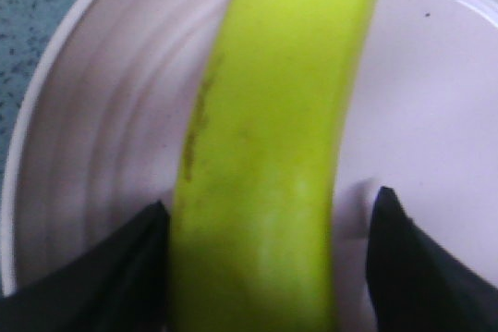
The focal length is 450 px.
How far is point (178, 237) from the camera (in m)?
0.101
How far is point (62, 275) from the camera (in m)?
0.078
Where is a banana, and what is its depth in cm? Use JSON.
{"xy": [252, 309], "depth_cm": 9.2}
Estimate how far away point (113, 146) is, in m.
0.125
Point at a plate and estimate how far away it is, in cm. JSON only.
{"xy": [462, 119], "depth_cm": 14.9}
